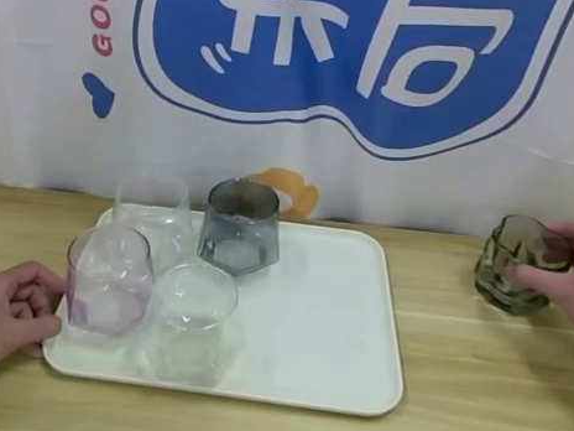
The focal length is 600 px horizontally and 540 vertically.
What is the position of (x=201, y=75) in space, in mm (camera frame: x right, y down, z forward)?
(-81, -146, 545)

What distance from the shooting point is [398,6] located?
0.466m

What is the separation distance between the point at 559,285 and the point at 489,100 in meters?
0.194

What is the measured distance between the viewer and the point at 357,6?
50.5 cm

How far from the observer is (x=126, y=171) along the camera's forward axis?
0.646 m

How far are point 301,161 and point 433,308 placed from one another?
20.5 cm

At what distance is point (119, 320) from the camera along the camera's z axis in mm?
538

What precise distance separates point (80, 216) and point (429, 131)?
1.276 ft

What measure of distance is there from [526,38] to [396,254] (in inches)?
10.68

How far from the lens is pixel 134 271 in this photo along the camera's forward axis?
57.6 cm

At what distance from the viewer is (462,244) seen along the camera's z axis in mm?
693

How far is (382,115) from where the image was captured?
0.581 m

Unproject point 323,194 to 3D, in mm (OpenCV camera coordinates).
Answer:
(41, -27, 679)

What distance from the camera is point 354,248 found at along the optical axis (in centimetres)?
65.1

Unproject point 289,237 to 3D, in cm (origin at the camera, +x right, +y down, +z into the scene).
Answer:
(0.2, 2.5, 64.8)

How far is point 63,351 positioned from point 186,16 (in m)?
0.338

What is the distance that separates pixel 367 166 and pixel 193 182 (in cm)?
19.0

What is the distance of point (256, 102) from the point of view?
0.573m
